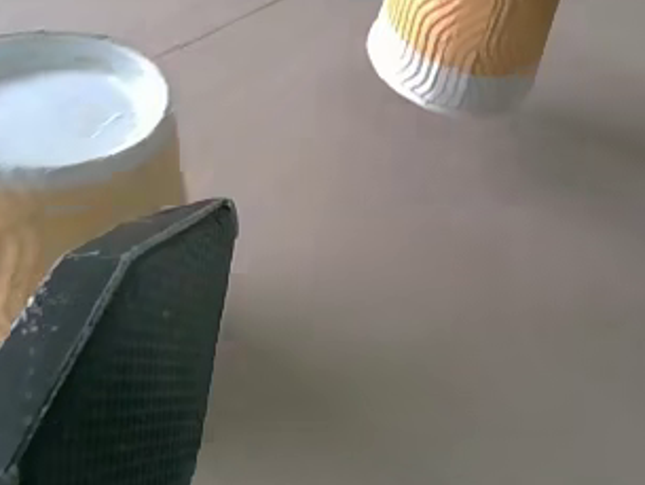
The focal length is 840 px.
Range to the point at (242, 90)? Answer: 352 millimetres.
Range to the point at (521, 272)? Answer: 287 millimetres.
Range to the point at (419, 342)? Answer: 262 millimetres.
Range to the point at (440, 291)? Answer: 278 millimetres.
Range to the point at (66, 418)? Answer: 68 millimetres.
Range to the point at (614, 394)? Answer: 252 millimetres.
